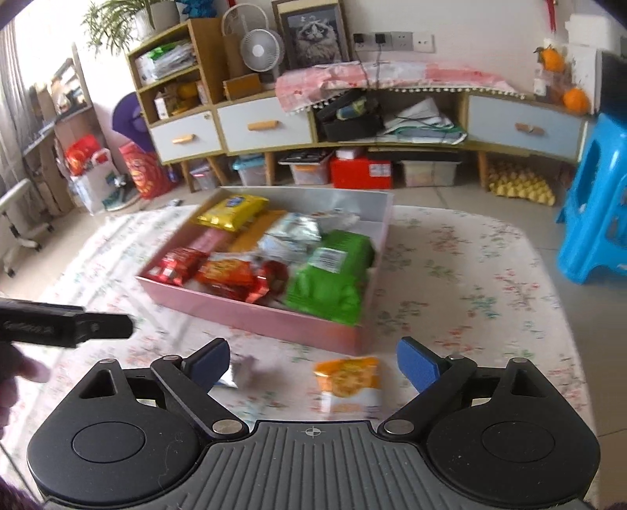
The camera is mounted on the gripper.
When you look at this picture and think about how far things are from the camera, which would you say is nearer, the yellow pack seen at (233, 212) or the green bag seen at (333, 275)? The green bag
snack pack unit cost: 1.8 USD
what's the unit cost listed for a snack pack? 1.8 USD
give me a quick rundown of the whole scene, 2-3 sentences A gripper is over a table with a floral cloth, where a pink box full of colorful snack packs sits with a couple more packs lying in front of it. Behind it is a long desk with light drawers, a fan, a framed picture and storage bins underneath. A blue plastic stool stands off to the right.
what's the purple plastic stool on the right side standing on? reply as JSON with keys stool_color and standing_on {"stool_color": "blue, not purple", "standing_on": "tiled floor"}
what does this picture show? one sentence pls A wrist camera view of a black gripper facing a pink box of packaged snacks on a flower-patterned tablecloth in a lived-in room.
